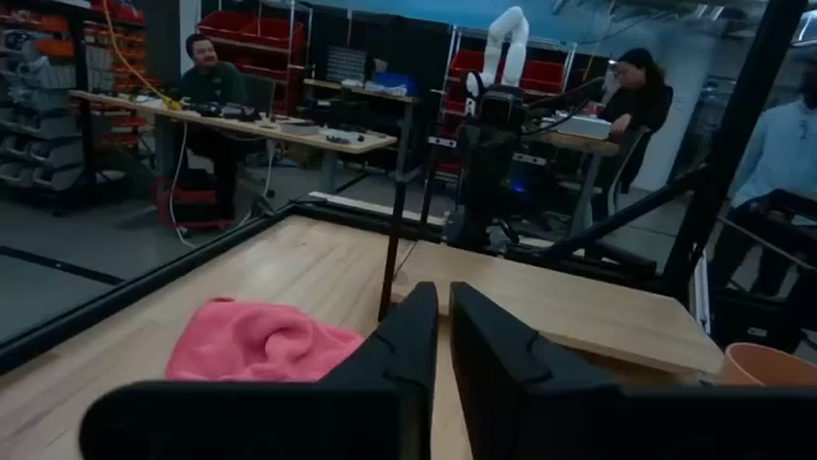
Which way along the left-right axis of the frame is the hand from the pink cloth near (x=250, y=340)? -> right
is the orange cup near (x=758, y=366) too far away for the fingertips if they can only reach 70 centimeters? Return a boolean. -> false
